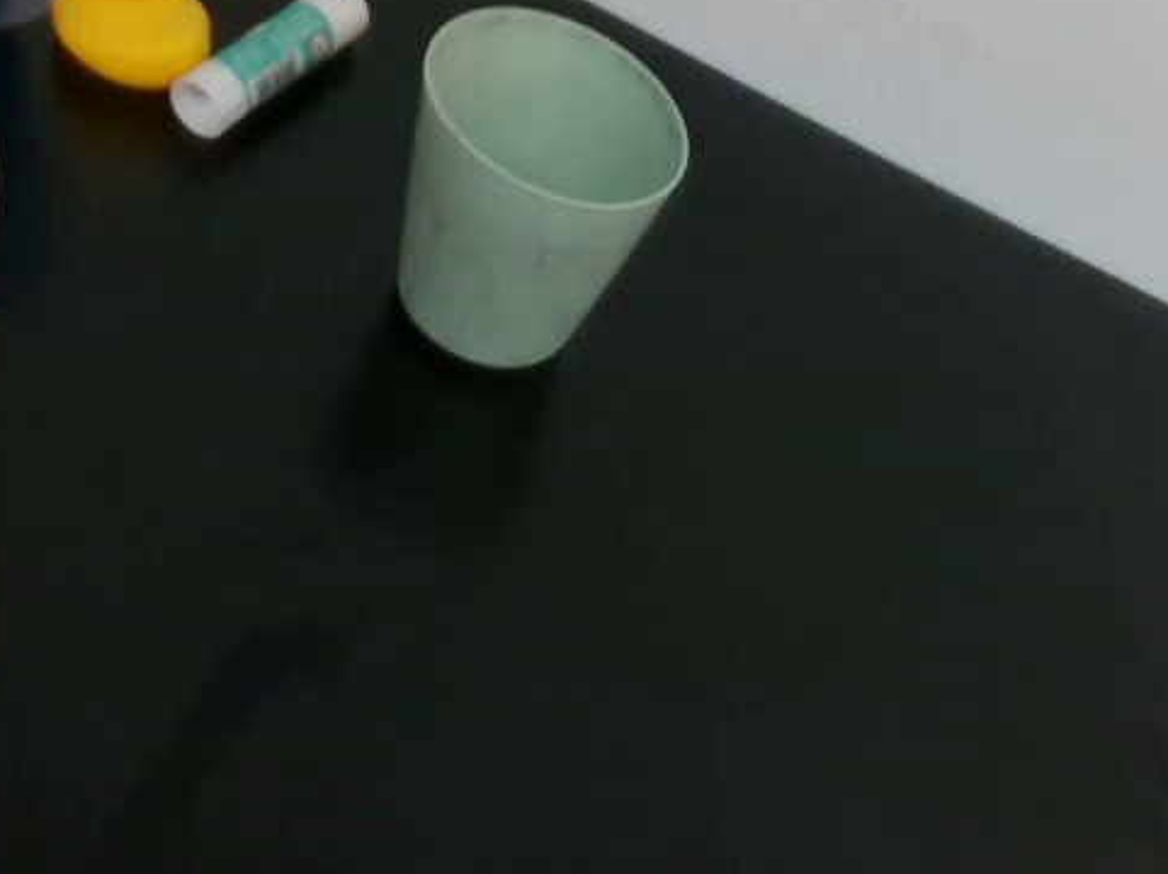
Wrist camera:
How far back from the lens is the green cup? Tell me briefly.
18.0 inches.

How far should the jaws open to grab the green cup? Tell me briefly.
About 3.3 inches.

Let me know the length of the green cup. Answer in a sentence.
It's 4.8 inches long.

